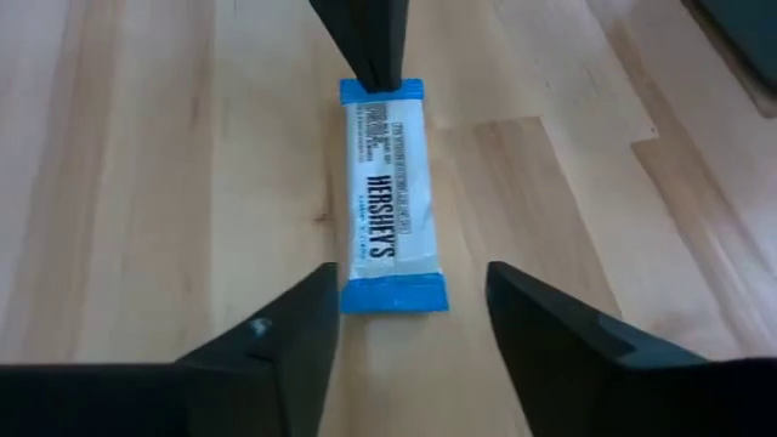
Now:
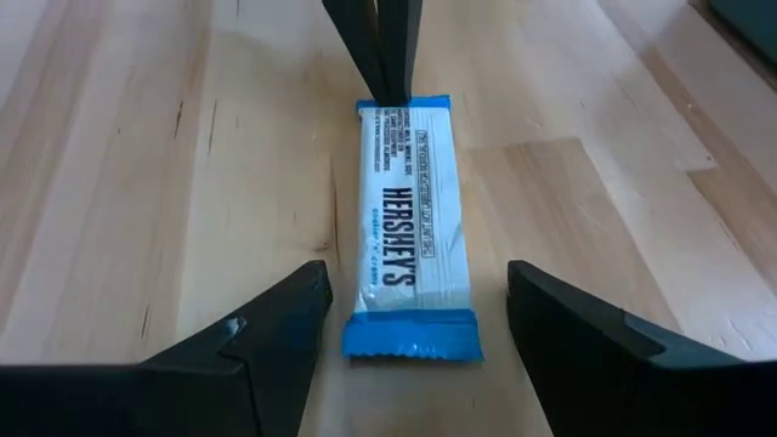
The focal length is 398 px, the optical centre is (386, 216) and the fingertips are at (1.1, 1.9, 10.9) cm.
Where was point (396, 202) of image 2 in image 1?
[378, 188]
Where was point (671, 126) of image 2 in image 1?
[624, 100]
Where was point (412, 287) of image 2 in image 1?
[392, 257]
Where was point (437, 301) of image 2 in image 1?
[413, 268]
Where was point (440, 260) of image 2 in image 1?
[415, 235]
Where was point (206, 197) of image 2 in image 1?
[227, 186]
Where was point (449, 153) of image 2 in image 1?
[422, 141]
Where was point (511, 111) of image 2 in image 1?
[482, 93]
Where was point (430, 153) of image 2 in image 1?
[405, 143]
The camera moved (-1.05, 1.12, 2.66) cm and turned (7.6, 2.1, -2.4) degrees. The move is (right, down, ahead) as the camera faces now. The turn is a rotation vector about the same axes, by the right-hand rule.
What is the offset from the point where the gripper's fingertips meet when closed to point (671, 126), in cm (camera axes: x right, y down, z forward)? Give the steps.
In image 1: (624, 100)
Lens distortion: small
With the camera's turn undone = (624, 100) rotated by (-7.6, -2.1, 2.4) degrees = (602, 166)
Disparity in x = 602 − 671 = -69 px
Pixels from centre = 602 − 386 = 216 px
Depth = (focal length × move right − pixels from centre × move ahead) / disparity = (398 × (-1.05) − 216 × 2.66) / (-69) = (-417.9 − 574.56) / (-69) = -992.46 / (-69) = 14.4 cm
Right of the camera ≈ 10.5 cm
Down from the camera ≈ -3.3 cm
From the fingertips = (right, down, depth) − fingertips = (10.5, -3.3, 14.4) − (1.1, 1.9, 10.9) = (9.4, -5.2, 3.5) cm
Between the fingers? no
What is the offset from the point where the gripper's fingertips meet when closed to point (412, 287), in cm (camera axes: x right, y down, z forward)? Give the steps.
In image 1: (392, 257)
Lens distortion: small
With the camera's turn undone = (392, 257) rotated by (-7.6, -2.1, 2.4) degrees = (374, 311)
Disparity in x = 374 − 412 = -38 px
Pixels from centre = 374 − 386 = -12 px
Depth = (focal length × move right − pixels from centre × move ahead) / disparity = (398 × (-1.05) − (-12) × 2.66) / (-38) = (-417.9 − (-31.92)) / (-38) = -385.98 / (-38) = 10.2 cm
Right of the camera = (x − centre x) × depth / focal length = (412 − 386) × 10.2 / 398 = 0.7 cm
Down from the camera = (y − centre y) × depth / focal length = (287 − 216) × 10.2 / 398 = 1.8 cm
From the fingertips = (right, down, depth) − fingertips = (0.7, 1.8, 10.2) − (1.1, 1.9, 10.9) = (-0.4, -0.1, -0.7) cm
Between the fingers? yes
